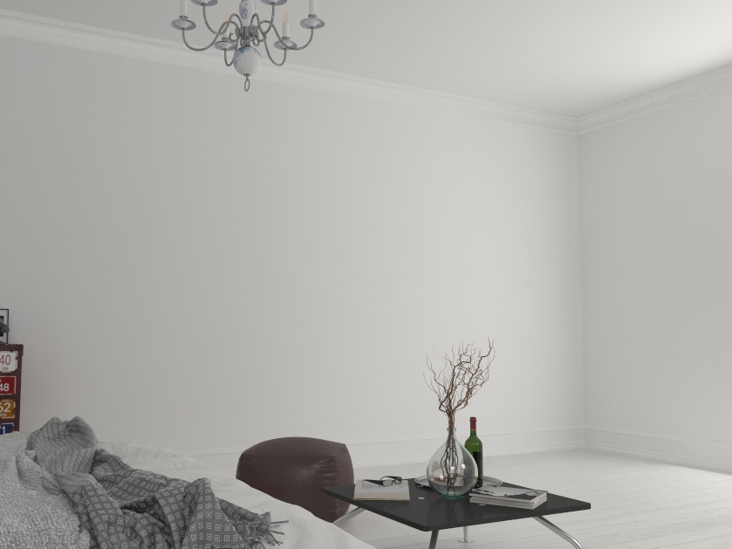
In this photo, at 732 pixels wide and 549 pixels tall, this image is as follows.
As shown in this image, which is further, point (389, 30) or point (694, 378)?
point (694, 378)

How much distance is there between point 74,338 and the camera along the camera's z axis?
16.2 ft

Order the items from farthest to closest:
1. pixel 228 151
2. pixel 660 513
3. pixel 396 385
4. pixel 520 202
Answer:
1. pixel 520 202
2. pixel 396 385
3. pixel 228 151
4. pixel 660 513

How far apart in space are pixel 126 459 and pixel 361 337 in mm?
3219

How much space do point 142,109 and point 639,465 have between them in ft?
15.0

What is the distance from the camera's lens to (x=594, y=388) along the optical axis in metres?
7.03

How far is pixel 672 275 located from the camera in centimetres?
638

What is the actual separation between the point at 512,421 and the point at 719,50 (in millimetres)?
3305

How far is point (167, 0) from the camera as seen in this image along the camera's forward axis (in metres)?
4.68

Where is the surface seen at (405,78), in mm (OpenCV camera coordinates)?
(308, -1549, 6119)

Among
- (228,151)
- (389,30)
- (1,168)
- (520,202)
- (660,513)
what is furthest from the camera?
(520,202)

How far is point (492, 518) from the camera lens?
2.88 m

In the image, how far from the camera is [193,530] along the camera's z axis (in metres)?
1.67

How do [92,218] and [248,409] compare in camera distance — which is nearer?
[92,218]

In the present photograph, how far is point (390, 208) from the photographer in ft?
20.4

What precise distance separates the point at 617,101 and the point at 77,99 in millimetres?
4443

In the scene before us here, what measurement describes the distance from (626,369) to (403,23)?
358cm

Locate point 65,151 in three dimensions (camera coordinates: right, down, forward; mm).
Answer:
(-1962, -805, 4990)

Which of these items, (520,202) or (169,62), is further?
(520,202)

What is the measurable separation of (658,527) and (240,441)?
277 cm

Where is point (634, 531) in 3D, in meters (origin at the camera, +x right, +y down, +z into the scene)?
(1.36, 1.30, 3.97)

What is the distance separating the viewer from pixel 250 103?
568 cm

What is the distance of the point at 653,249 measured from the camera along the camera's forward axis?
654cm
